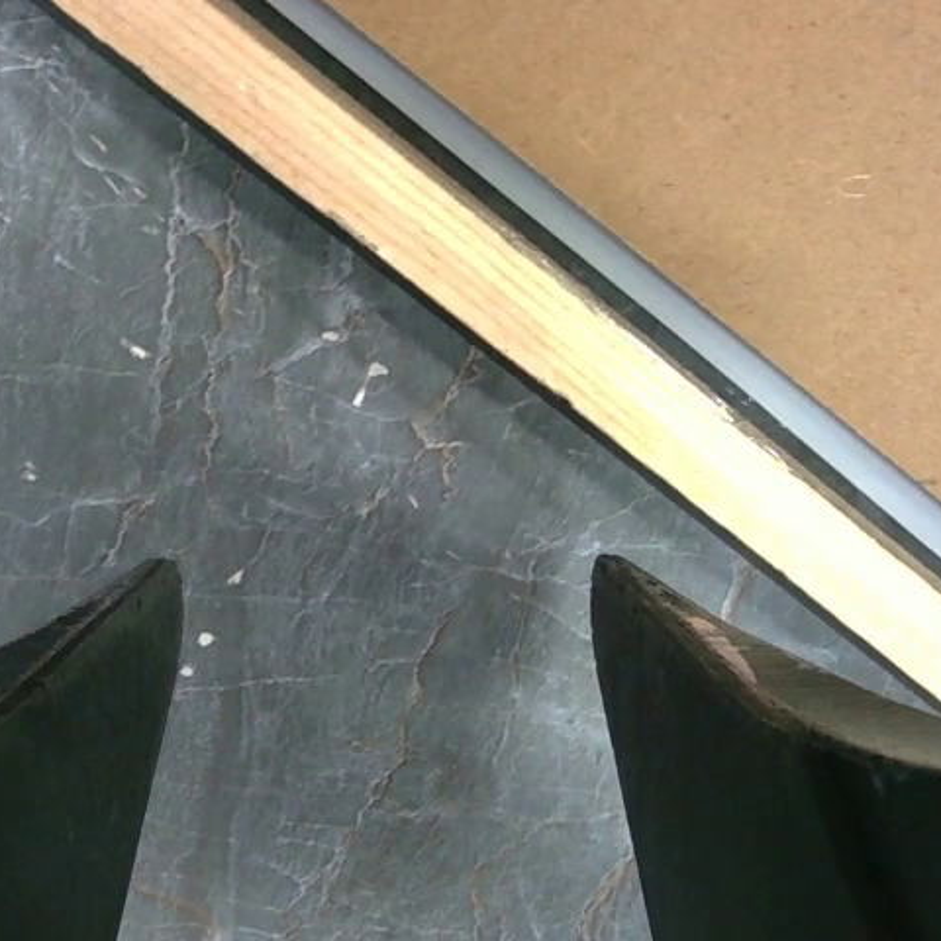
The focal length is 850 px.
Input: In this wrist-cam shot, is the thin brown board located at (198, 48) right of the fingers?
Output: No.
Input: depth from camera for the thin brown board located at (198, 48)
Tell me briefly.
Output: 12.5 cm from the camera.
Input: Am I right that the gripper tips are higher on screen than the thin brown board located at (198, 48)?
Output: No.
